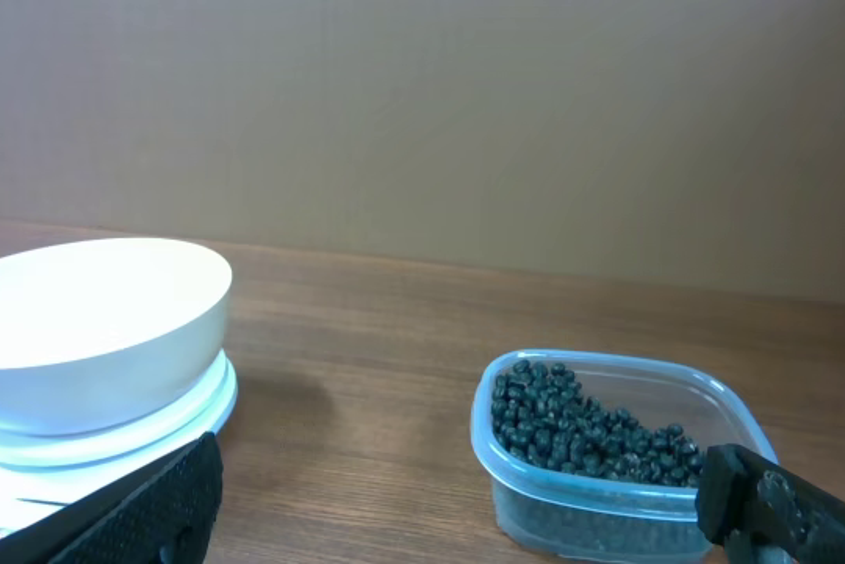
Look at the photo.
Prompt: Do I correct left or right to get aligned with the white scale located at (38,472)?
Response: left

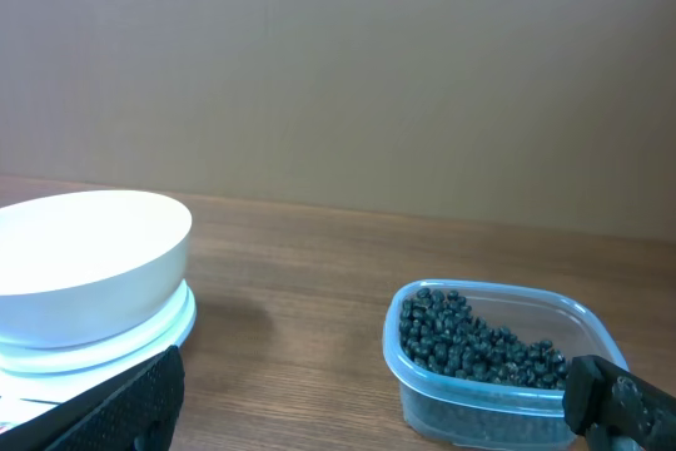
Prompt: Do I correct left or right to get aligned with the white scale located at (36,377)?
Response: left

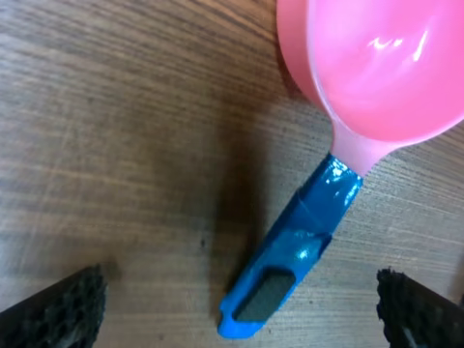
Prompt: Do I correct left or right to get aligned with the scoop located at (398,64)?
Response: right

